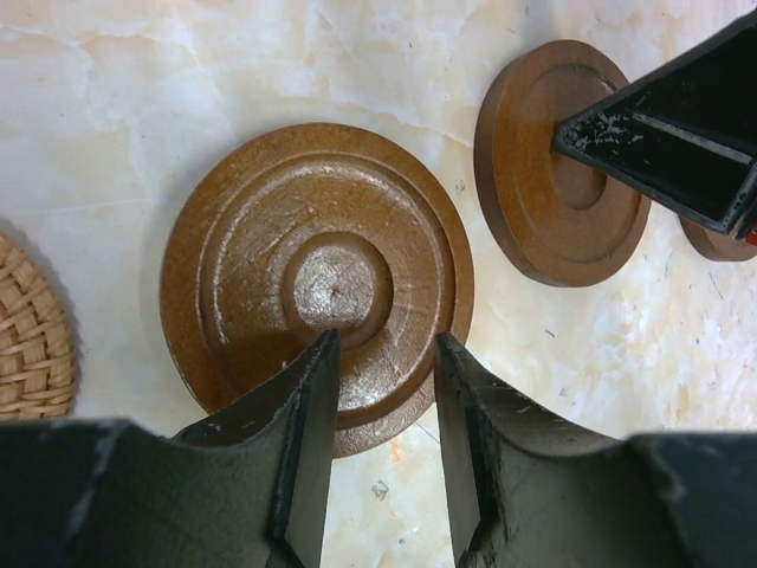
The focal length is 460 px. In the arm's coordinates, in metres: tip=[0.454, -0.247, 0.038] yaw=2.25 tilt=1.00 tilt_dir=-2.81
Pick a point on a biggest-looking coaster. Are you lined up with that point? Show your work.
Biggest-looking coaster: at (319, 230)
Spot straight below the gripper: (372, 341)
Error right in the image ≈ -0.020 m
Error up in the image ≈ 0.038 m
Image right, in the arm's axes = (cos(yaw), sin(yaw)) = (cos(2.25), sin(2.25)) = (-0.628, 0.778)
Image up, in the arm's axes = (-sin(yaw), cos(yaw)) = (-0.778, -0.628)
Move = error right × image right + error up × image up = -0.020 × (-0.628, 0.778) + 0.038 × (-0.778, -0.628) = (-0.017, -0.039) m
New position = tip + move = (0.454, -0.247) + (-0.017, -0.039) = (0.437, -0.286) m
Length of the move = √((-0.017)² + (-0.039)²) = 0.043 m
Lined up (within 0.02 m)? 0.043 ≥ 0.02, so no
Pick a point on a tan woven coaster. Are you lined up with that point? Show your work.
Tan woven coaster: at (38, 381)
Spot straight below the gripper: (372, 341)
Error right in the image ≈ -0.094 m
Error up in the image ≈ -0.006 m
Image right, in the arm's axes = (cos(yaw), sin(yaw)) = (cos(2.25), sin(2.25)) = (-0.628, 0.778)
Image up, in the arm's axes = (-sin(yaw), cos(yaw)) = (-0.778, -0.628)
Move = error right × image right + error up × image up = -0.094 × (-0.628, 0.778) + (-0.006) × (-0.778, -0.628) = (0.064, -0.069) m
New position = tip + move = (0.454, -0.247) + (0.064, -0.069) = (0.518, -0.316) m
Length of the move = √(0.064² + (-0.069)²) = 0.094 m
Lined up (within 0.02 m)? 0.094 ≥ 0.02, so no
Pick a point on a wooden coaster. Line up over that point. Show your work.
Wooden coaster: at (716, 247)
Spot straight below the gripper: (372, 341)
Error right in the image ≈ 0.224 m
Error up in the image ≈ 0.045 m
Image right, in the arm's axes = (cos(yaw), sin(yaw)) = (cos(2.25), sin(2.25)) = (-0.628, 0.778)
Image up, in the arm's axes = (-sin(yaw), cos(yaw)) = (-0.778, -0.628)
Move = error right × image right + error up × image up = 0.224 × (-0.628, 0.778) + 0.045 × (-0.778, -0.628) = (-0.176, 0.146) m
New position = tip + move = (0.454, -0.247) + (-0.176, 0.146) = (0.278, -0.101) m
Length of the move = √((-0.176)² + 0.146²) = 0.229 m
Lined up before the move (within 0.02 m)? 0.229 ≥ 0.02, so no
